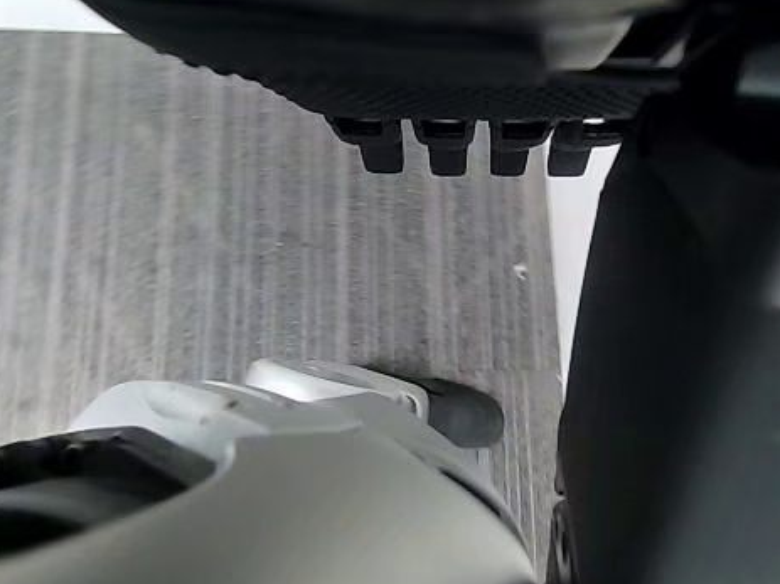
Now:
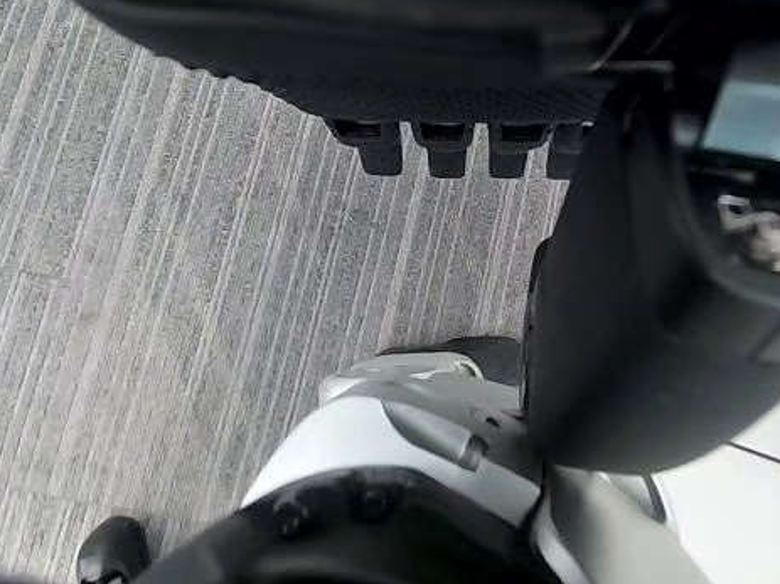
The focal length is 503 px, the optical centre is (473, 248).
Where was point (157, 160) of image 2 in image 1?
[65, 229]
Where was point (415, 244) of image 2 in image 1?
[352, 253]
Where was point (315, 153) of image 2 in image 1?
[229, 186]
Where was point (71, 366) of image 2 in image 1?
hidden
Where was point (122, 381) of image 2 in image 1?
hidden
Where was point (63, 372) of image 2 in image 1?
hidden
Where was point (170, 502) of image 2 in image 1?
hidden
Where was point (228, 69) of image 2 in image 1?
on the gripper
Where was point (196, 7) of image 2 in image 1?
on the gripper
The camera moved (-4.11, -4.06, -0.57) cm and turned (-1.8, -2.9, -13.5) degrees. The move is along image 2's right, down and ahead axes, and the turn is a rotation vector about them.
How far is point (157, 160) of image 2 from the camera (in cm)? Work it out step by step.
In image 1: (65, 229)
Lens distortion: small
Corrected for the turn = (65, 229) rotated by (1.8, 2.9, 13.5) degrees = (120, 126)
Parallax in x = 120 - 157 = -37 px
Pixels from centre = 120 - 473 = -353 px
Depth = (focal length · move right - pixels from centre · move ahead) / parallax = (503 · (-4.11) - (-353) · (-0.57)) / (-37) = (-2067.33 - 201.21) / (-37) = -2268.54 / (-37) = 61.3 cm
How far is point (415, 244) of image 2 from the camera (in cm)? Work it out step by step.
In image 1: (352, 253)
Lens distortion: small
Corrected for the turn = (352, 253) rotated by (1.8, 2.9, 13.5) degrees = (382, 212)
Parallax in x = 382 - 415 = -33 px
Pixels from centre = 382 - 473 = -91 px
Depth = (focal length · move right - pixels from centre · move ahead) / parallax = (503 · (-4.11) - (-91) · (-0.57)) / (-33) = (-2067.33 - 51.87) / (-33) = -2119.2 / (-33) = 64.2 cm
